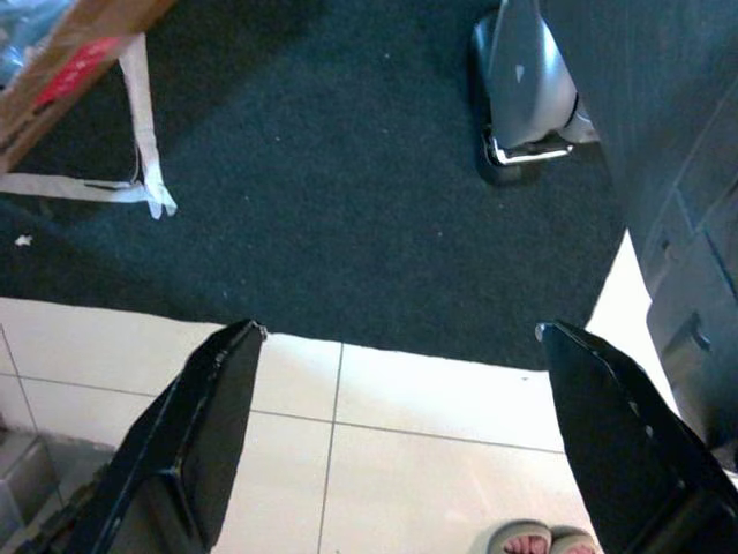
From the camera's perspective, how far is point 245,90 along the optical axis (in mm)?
570

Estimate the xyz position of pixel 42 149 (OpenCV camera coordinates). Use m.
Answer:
(-0.440, -0.169, 0.612)

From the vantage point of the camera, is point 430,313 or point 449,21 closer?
point 449,21

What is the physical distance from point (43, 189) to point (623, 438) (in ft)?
2.511

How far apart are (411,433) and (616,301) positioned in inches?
15.77

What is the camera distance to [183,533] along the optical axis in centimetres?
7.3

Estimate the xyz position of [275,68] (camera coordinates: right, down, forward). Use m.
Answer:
(-0.118, -0.250, 0.558)

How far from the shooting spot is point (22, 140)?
552 mm

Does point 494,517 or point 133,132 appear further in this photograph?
point 494,517

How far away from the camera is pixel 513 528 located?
86.4 centimetres

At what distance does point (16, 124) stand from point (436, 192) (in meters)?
0.485

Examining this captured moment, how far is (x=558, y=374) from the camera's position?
105 millimetres

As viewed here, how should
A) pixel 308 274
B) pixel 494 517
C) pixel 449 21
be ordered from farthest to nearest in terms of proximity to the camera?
pixel 494 517 > pixel 308 274 > pixel 449 21

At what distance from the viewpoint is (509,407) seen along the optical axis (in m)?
0.785

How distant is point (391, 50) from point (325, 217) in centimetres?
22.9

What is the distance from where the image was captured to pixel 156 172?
0.622 metres

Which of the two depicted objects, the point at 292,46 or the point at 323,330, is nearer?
the point at 292,46

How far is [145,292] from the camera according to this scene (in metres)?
0.713

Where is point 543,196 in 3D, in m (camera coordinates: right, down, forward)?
(0.230, -0.107, 0.627)

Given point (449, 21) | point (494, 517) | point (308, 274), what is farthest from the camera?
point (494, 517)

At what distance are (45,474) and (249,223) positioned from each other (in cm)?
69.6

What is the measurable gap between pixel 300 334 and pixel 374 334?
11.6cm

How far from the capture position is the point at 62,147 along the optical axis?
0.611m
